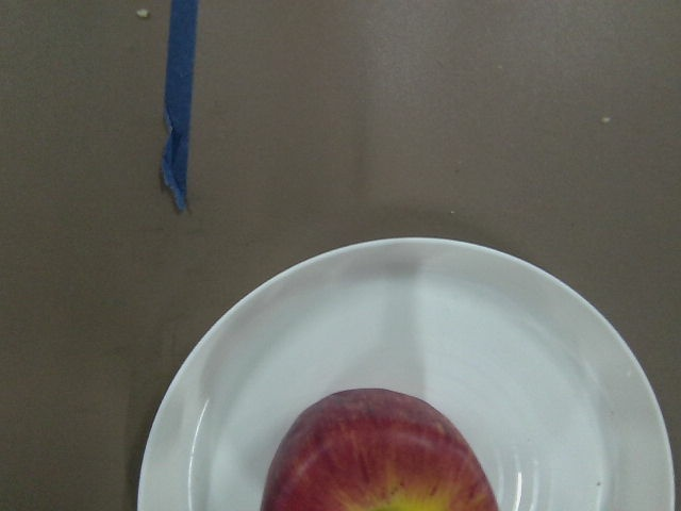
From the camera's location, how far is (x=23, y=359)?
178mm

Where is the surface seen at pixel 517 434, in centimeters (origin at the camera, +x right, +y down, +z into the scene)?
(6.7, 6.7, 18.6)

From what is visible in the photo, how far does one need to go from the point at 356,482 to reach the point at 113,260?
0.383 feet

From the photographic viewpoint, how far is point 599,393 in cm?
18.1

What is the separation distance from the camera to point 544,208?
18.8 centimetres

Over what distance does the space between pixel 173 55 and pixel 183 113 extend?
0.068 ft

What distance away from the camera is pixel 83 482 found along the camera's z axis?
0.592 ft

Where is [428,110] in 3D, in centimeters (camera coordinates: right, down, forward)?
(3.3, -5.5, 18.4)

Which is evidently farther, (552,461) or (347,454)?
(552,461)

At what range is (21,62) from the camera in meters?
0.176

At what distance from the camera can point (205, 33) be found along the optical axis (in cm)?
17.9

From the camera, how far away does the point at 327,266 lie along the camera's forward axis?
0.547 feet

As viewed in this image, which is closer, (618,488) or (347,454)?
(347,454)

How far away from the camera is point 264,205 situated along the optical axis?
0.182 metres

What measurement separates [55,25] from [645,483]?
27.0 centimetres

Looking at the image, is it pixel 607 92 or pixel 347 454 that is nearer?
pixel 347 454

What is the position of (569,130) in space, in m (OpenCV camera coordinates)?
(0.087, -0.048, 0.187)

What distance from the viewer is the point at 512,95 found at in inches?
7.32

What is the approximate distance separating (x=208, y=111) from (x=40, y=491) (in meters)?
0.152

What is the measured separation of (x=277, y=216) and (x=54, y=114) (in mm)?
87

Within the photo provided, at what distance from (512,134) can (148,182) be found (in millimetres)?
136
